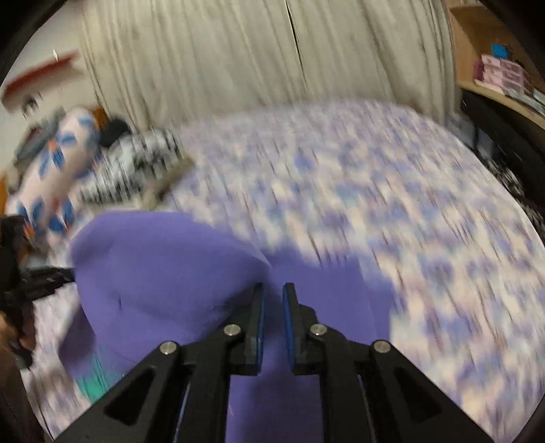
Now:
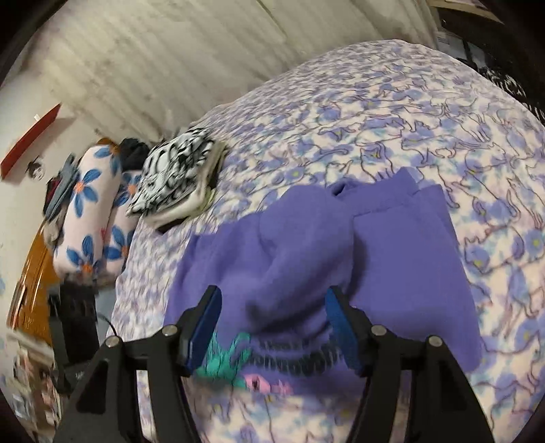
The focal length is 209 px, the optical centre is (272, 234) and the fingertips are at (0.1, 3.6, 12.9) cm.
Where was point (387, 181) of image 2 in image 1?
[332, 266]
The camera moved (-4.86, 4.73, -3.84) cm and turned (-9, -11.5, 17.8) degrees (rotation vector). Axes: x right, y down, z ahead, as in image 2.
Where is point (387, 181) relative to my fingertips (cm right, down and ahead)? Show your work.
Same point in image 1: (332, 266)
Lens distortion: too large to triangulate
Depth by eye ≈ 26.9 cm
Right of the camera ≈ 17.0 cm
Down from the camera ≈ -7.8 cm
Offset = (right, down, depth) − fingertips = (17.0, -7.8, 26.9) − (0.1, 3.6, 12.9) = (16.9, -11.4, 14.0) cm
Between the fingers? no
